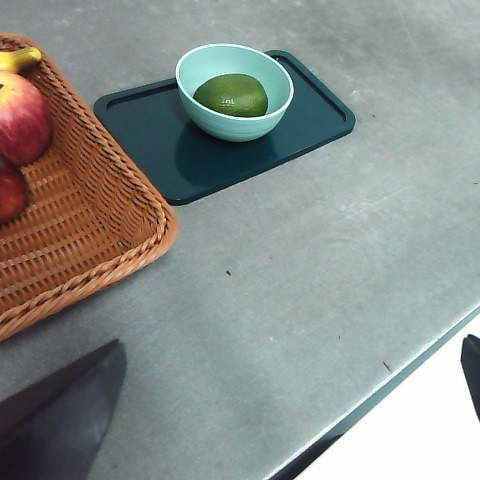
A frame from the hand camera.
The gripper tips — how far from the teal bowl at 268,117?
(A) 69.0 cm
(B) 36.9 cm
B

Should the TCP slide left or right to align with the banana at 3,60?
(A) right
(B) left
B

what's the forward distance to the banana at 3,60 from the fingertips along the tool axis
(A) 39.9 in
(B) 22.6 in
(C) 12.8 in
C

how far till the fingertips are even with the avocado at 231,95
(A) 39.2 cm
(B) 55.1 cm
A

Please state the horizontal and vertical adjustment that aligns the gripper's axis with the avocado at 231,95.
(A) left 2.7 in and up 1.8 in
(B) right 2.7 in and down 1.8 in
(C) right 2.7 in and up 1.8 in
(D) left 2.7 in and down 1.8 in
A

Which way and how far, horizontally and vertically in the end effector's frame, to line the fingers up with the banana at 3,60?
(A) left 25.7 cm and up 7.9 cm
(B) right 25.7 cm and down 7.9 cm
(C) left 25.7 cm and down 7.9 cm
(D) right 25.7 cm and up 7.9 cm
A

